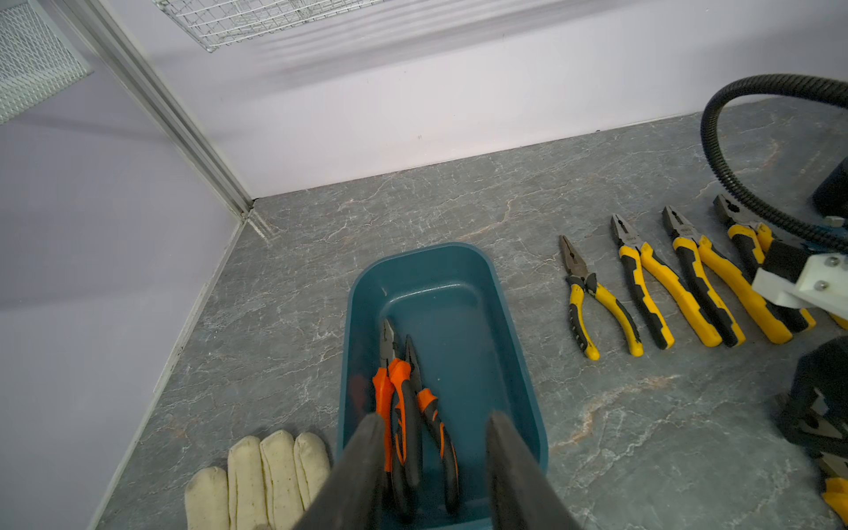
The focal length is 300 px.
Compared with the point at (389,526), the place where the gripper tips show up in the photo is higher.
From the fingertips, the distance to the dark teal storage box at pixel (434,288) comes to 299 millimeters.
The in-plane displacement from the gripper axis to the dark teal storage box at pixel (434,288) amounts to 9 millimeters to the right and 120 millimeters down.
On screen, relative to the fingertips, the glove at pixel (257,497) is lower.
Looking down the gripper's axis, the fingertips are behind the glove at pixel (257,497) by 93 millimeters.
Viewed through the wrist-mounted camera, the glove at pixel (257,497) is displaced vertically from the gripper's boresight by 223 millimeters down.
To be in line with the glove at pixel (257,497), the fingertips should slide 160 millimeters to the left.
